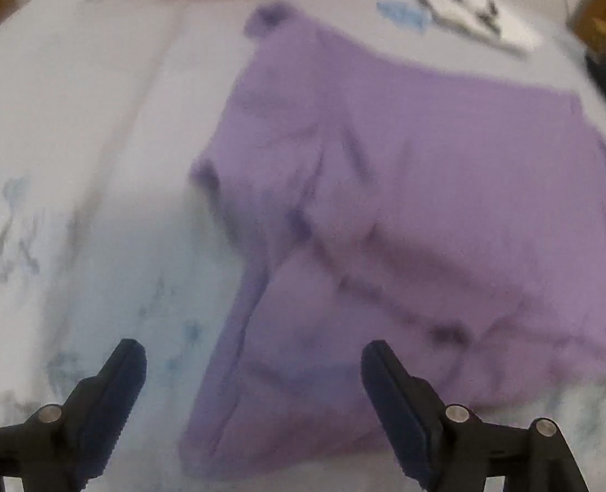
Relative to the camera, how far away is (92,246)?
0.179m

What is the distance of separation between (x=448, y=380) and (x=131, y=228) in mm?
212

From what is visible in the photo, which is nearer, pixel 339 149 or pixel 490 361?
pixel 490 361

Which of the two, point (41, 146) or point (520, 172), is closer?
point (41, 146)

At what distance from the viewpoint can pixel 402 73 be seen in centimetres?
28.2

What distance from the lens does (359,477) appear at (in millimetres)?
151

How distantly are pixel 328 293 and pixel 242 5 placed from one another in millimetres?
327

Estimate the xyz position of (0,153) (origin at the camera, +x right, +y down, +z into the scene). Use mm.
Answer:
(-256, -83, 196)

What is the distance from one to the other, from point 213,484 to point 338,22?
0.410 meters

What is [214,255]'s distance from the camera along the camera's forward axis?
0.616 ft

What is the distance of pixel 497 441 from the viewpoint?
0.062 metres

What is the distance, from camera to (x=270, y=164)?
217mm

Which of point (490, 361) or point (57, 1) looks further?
point (57, 1)

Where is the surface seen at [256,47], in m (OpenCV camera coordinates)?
(-0.038, -0.183, 0.272)

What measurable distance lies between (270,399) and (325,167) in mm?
147

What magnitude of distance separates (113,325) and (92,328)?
0.046 feet

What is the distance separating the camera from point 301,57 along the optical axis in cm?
25.4

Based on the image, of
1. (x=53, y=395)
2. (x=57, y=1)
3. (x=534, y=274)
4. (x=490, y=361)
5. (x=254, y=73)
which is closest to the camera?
(x=53, y=395)

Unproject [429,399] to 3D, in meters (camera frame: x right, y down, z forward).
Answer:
(0.034, 0.040, 0.078)

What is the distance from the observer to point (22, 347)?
0.146m

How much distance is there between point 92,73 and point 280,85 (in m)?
0.178

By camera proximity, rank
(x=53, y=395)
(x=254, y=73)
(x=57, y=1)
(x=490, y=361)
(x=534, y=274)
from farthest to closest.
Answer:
1. (x=57, y=1)
2. (x=254, y=73)
3. (x=534, y=274)
4. (x=490, y=361)
5. (x=53, y=395)

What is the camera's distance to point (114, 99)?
0.229 meters
